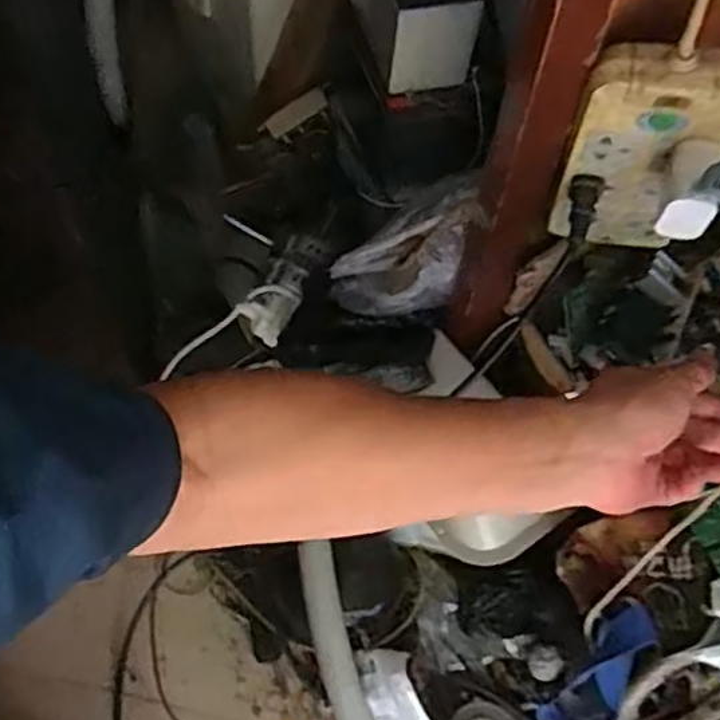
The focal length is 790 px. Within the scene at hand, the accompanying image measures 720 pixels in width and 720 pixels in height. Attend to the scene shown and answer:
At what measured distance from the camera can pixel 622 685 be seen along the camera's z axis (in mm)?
662

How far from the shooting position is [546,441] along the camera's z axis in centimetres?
46.8

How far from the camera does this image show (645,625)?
24.16 inches

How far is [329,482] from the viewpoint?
0.400 meters

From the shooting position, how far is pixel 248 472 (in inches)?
15.03

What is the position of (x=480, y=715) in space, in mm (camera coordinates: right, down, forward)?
(113, 350, 830)

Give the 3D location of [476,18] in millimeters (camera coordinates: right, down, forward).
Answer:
(86, -259, 599)

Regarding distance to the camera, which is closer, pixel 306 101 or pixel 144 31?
pixel 306 101

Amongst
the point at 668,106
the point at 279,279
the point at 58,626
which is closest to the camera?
the point at 668,106

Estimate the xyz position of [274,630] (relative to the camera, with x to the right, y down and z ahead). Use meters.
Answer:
(-0.102, 0.306, 0.909)

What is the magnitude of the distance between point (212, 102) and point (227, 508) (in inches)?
30.94

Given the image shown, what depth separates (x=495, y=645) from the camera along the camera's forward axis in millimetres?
858

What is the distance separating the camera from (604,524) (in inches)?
25.82

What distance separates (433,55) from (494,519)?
395 mm

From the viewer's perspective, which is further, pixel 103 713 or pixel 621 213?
pixel 103 713

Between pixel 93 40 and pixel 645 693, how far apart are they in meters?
0.979

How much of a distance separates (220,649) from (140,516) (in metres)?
0.627

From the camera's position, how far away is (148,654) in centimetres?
87.5

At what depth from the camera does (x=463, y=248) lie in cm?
64.7

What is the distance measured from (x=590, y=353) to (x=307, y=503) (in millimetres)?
319

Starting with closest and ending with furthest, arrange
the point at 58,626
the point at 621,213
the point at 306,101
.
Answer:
the point at 621,213 → the point at 306,101 → the point at 58,626

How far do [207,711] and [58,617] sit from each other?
0.240 m

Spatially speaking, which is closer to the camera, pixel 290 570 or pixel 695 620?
pixel 695 620
